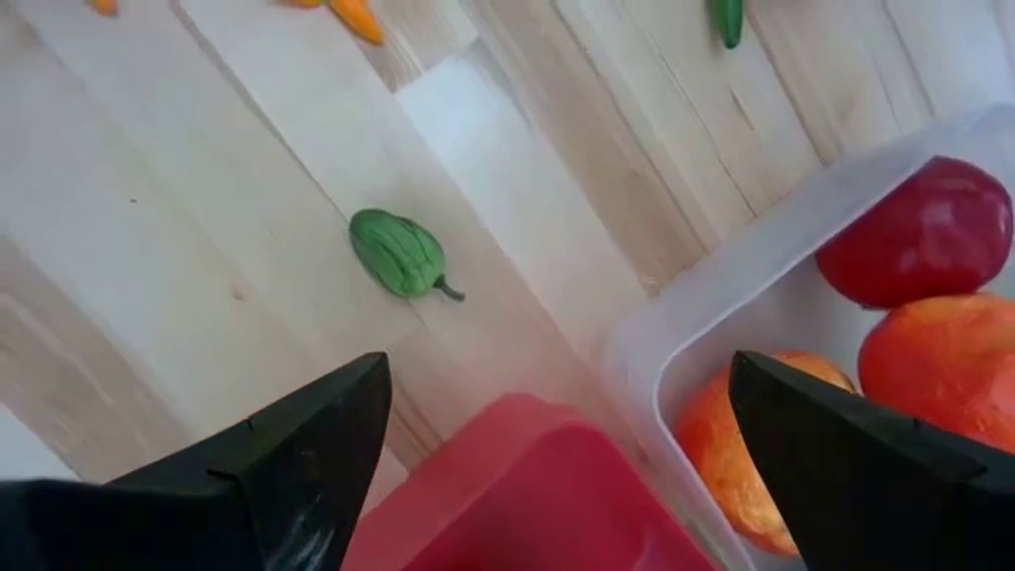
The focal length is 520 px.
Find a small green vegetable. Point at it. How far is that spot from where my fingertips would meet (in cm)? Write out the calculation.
Where the fingertips would meet: pixel (563, 376), depth ≈ 10.9 cm
Small green vegetable: pixel (402, 252), depth ≈ 19.0 cm
Ahead = object depth − fingertip depth = 19.0 − 10.9 = 8.1 cm
Right of the fingertips ≈ -5.1 cm
Down from the fingertips ≈ -3.2 cm
Total distance = √(ahead² + right² + down²) = √(8.1² + (-5.1)² + (-3.2)²) = 10.1 cm
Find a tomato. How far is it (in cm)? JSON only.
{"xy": [930, 230], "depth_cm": 19.3}
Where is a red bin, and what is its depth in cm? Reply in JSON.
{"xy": [540, 492], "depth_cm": 22.9}
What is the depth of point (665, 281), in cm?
23.6
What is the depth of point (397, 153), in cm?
20.2
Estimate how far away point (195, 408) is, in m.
0.19
